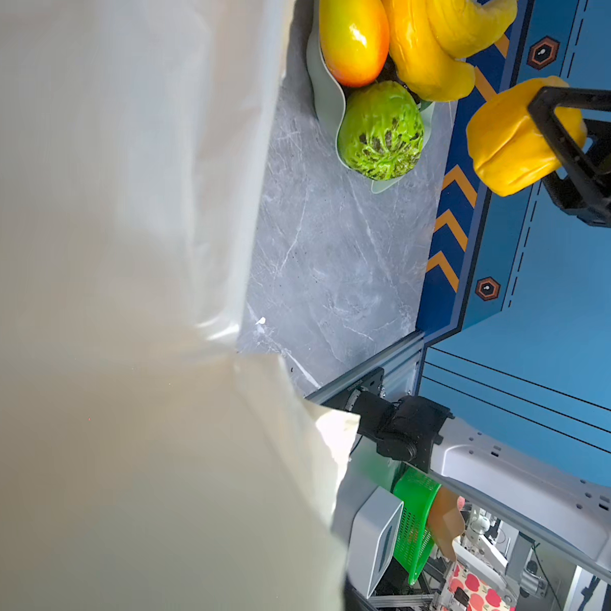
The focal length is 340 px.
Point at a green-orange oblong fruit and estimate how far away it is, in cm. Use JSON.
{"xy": [354, 26], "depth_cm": 22.4}
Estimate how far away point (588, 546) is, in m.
0.35
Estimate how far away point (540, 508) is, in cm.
37.9
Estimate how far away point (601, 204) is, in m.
0.23
